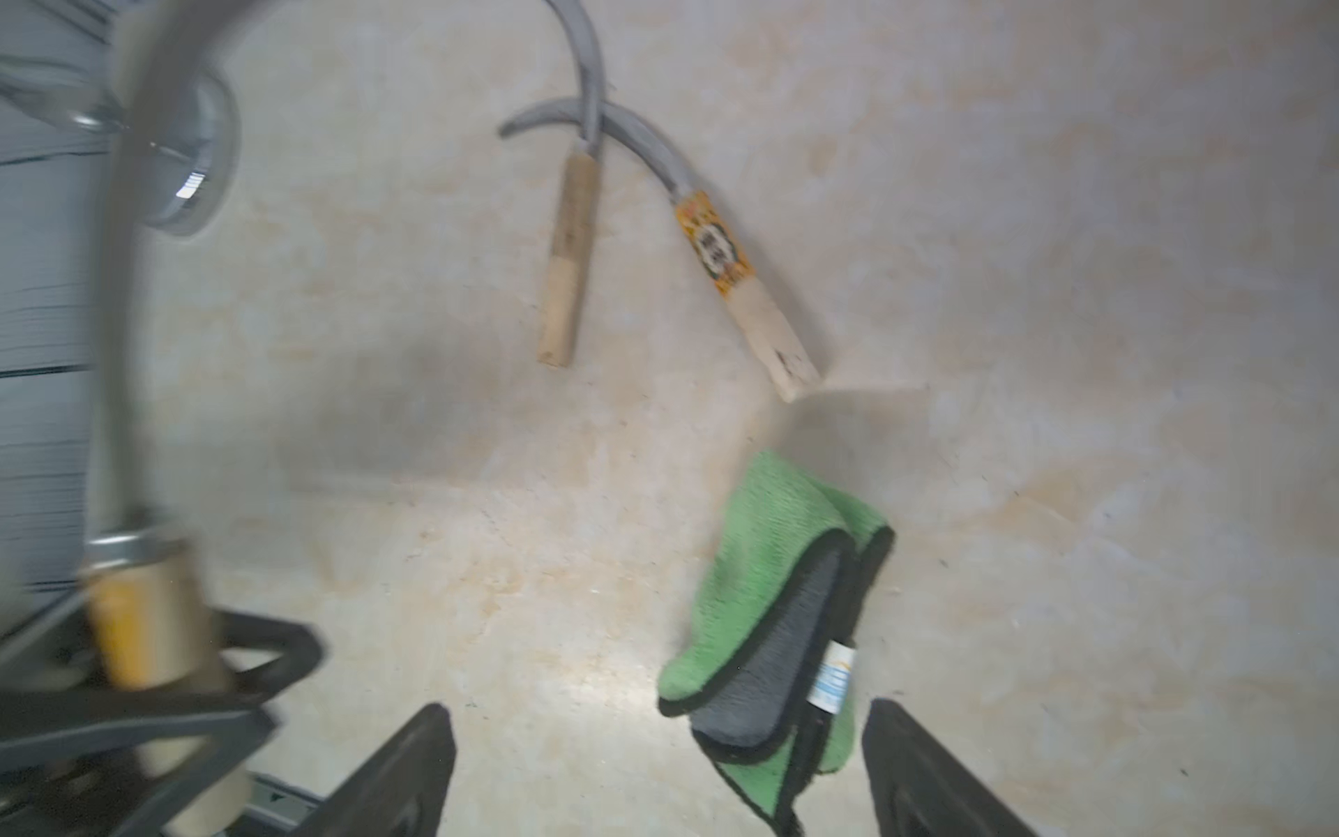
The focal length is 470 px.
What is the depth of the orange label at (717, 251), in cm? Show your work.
Real span ≈ 5.8 cm
Edge pixels: (685, 198), (737, 283)
Apparent span = √((737 − 685)² + (283 − 198)²) = 100 px
Distance = focal length × real span ÷ apparent span = 470 × 5.8 ÷ 100 = 27.3 cm
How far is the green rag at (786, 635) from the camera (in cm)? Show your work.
Real span ≈ 13.5 cm
Edge pixels: (728, 783), (843, 493)
Apparent span = √((843 − 728)² + (783 − 493)²) = 312 px
Distance = focal length × real span ÷ apparent span = 470 × 13.5 ÷ 312 = 20.3 cm
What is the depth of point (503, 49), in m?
0.337
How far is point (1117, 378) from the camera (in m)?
0.217
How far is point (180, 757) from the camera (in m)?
0.145
